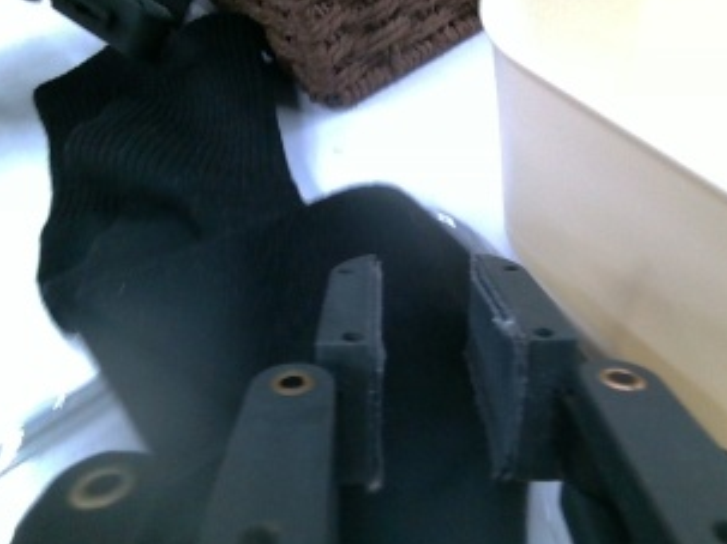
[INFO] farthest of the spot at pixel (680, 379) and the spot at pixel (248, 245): The spot at pixel (248, 245).
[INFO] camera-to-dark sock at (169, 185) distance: 6.9 inches.
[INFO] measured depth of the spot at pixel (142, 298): 6.2 inches.
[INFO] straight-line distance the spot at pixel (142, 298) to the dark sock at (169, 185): 1.7 inches.
